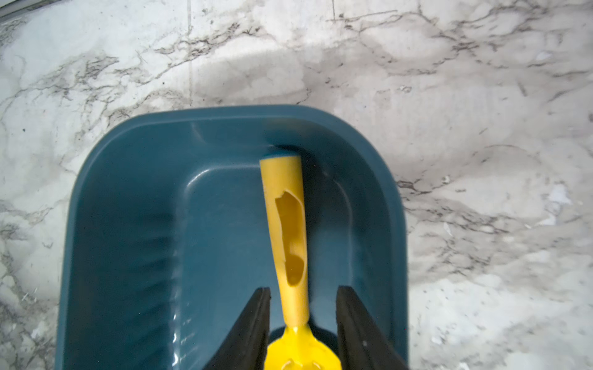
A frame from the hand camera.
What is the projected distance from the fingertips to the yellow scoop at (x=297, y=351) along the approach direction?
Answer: 14 mm
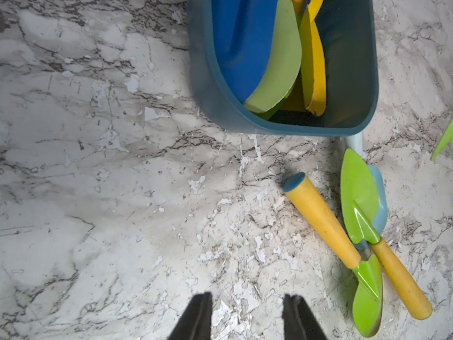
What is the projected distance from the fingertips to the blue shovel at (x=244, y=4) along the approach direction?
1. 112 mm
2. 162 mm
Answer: 2
